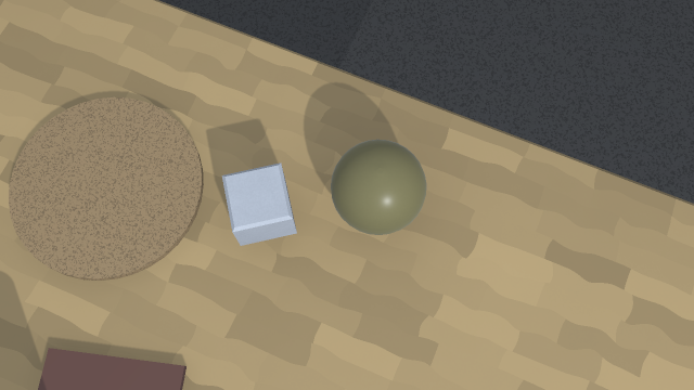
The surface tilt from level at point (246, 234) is 89 deg.
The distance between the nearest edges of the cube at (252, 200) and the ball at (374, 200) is 1.7 cm.
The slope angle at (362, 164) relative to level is 23 deg.
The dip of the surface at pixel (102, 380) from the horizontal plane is 0 deg.
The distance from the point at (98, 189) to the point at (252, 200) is 7.5 cm.
